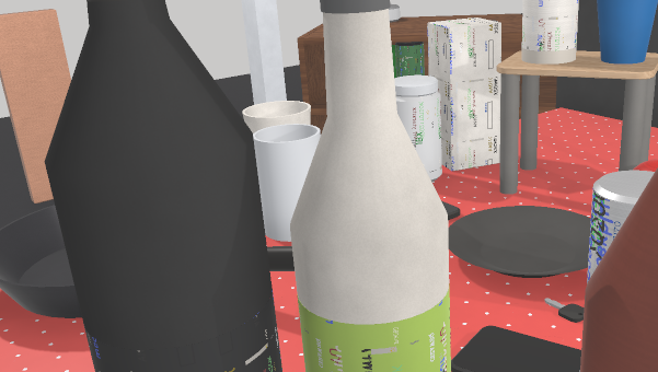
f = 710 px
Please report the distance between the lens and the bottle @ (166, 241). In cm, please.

29.2 cm

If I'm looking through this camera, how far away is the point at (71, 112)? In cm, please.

29.4 cm

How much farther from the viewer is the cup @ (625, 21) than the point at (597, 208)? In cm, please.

19.7 cm

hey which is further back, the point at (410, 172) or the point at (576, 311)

the point at (576, 311)

